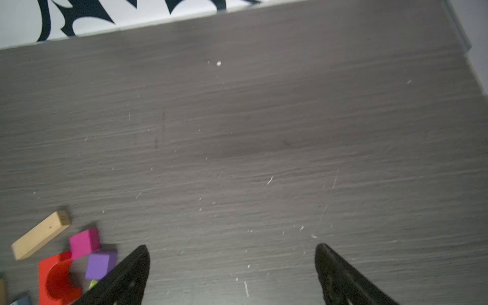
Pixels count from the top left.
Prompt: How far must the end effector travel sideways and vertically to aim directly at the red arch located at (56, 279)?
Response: Left: 23.6 cm, down: 15.7 cm.

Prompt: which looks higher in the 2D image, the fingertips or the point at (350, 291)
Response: The fingertips.

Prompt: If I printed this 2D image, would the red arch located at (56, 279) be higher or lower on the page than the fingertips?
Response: Lower.

